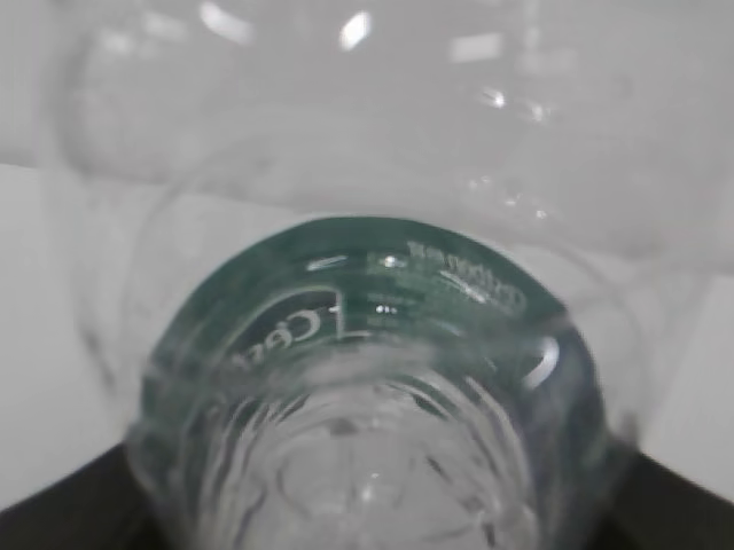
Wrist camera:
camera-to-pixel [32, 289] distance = 13.1 inches
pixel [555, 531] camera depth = 3.0 inches
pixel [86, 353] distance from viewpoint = 11.5 inches
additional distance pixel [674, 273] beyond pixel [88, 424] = 3.7 inches
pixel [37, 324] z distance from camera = 12.1 inches
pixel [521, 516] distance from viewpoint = 3.6 inches
